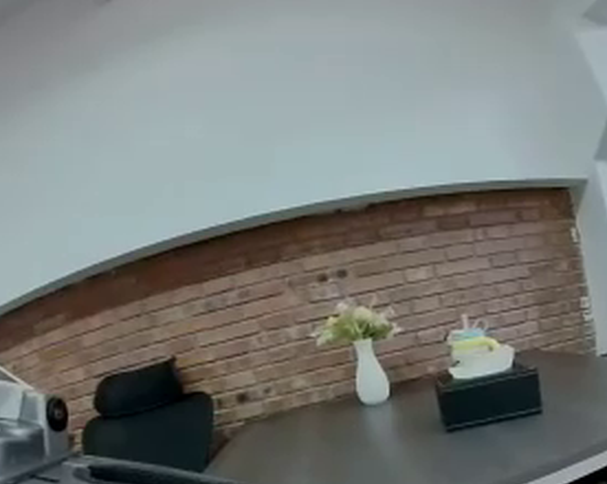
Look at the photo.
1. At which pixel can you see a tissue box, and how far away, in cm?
(487, 397), 51.5 cm
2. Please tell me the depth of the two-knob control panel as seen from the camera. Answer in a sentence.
This photo doesn't show any two-knob control panel.
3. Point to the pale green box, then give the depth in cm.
I don't see the pale green box anywhere in the frame.
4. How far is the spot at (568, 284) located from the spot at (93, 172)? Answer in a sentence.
Between the spot at (568, 284) and the spot at (93, 172), the distance is 189.8 cm.
